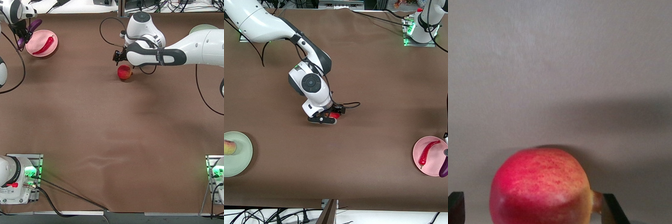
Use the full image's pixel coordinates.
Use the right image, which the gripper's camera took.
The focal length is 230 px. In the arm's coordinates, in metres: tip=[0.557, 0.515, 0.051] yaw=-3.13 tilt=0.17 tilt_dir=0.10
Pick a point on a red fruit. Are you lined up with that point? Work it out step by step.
Red fruit: pixel (539, 200)
Where the gripper would land: (534, 198)
Gap right in the picture ≈ 0.005 m
Gap up in the picture ≈ 0.003 m
Picture right, in the arm's axes = (cos(yaw), sin(yaw)) = (cos(-3.13), sin(-3.13)) = (-1.000, -0.012)
Picture up, in the arm's axes = (-sin(yaw), cos(yaw)) = (0.012, -1.000)
Move = gap right × picture right + gap up × picture up = 0.005 × (-1.000, -0.012) + 0.003 × (0.012, -1.000) = (-0.005, -0.003) m
Goal = tip + move = (0.557, 0.515) + (-0.005, -0.003) = (0.552, 0.512) m
Length of the move = √((-0.005)² + (-0.003)²) = 0.006 m
Lined up (within 0.02 m)? 0.006 < 0.02, so yes
